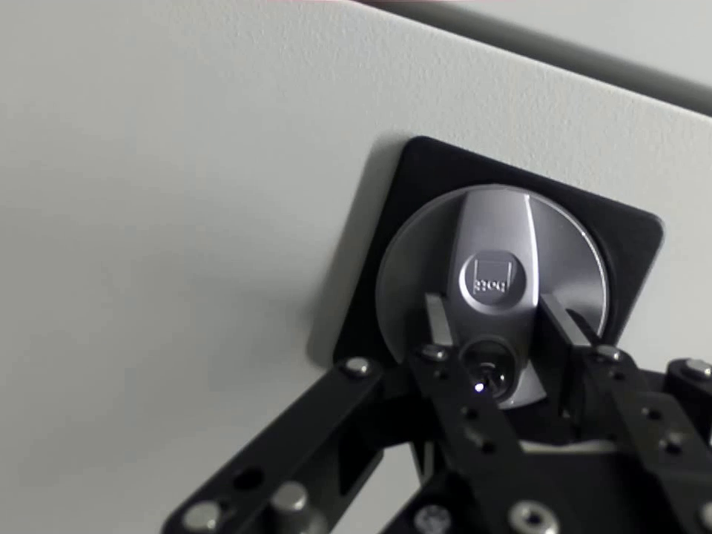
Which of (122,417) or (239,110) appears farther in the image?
(122,417)

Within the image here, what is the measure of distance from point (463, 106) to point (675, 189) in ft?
0.240

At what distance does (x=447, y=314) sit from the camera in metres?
0.154

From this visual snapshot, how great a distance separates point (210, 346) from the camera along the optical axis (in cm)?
19.4

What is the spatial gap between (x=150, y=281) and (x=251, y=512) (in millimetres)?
131

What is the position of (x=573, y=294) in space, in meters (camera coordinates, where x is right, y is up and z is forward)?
(0.071, -0.009, 0.160)

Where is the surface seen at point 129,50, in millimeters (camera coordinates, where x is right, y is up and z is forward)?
(-78, 75, 181)

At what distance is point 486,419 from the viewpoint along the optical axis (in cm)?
9.3

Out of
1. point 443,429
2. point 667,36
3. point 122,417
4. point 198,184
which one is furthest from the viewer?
point 122,417

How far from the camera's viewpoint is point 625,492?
0.081 metres

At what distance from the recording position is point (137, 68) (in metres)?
0.181

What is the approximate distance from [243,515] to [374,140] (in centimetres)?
12.5

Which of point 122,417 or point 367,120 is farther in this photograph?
point 122,417

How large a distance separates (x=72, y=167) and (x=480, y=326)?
15.5 centimetres

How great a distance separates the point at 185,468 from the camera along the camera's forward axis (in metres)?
0.205

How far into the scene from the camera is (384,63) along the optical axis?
16.7 cm

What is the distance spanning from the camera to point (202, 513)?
3.19 inches
